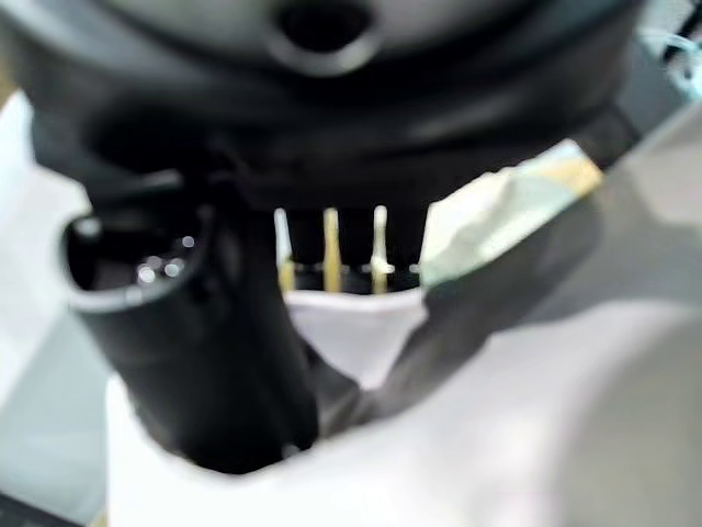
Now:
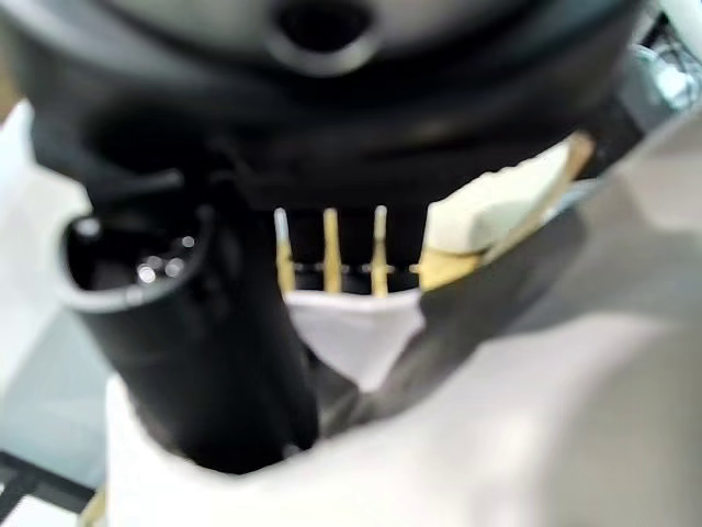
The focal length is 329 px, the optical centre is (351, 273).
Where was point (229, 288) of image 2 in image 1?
on the gripper
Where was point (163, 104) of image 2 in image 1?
on the gripper
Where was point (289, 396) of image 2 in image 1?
on the gripper
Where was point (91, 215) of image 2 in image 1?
on the gripper
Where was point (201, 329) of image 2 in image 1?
on the gripper
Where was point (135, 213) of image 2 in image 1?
on the gripper
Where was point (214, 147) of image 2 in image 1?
on the gripper
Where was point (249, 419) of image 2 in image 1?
on the gripper
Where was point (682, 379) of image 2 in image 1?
out of view
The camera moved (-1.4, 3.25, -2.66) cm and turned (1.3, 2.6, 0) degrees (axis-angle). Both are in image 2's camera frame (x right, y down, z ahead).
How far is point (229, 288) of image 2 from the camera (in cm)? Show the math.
Match in image 1: it moves with the camera, so can't triangulate
Estimated depth ≈ 5.3 cm
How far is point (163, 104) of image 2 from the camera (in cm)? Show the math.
Match in image 1: it moves with the camera, so can't triangulate
Estimated depth ≈ 4.3 cm
